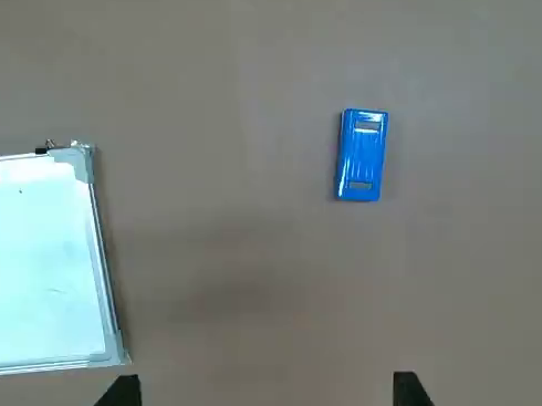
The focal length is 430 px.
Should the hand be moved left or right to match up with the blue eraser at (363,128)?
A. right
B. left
A
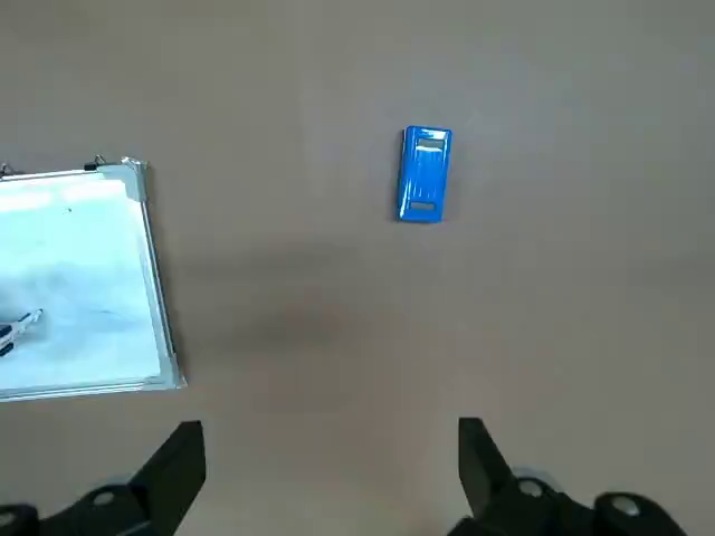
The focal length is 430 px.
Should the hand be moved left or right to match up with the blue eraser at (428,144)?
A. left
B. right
B
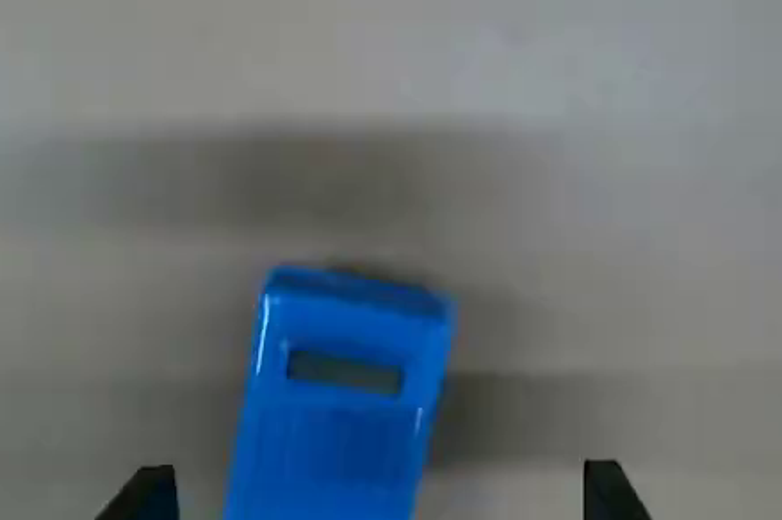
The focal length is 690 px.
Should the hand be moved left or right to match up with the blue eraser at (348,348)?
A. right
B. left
B
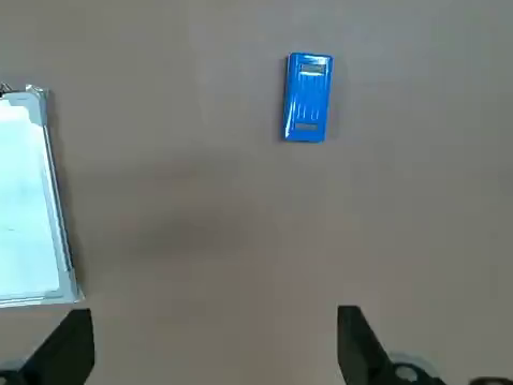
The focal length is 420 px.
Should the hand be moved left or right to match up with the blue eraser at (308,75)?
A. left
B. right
B
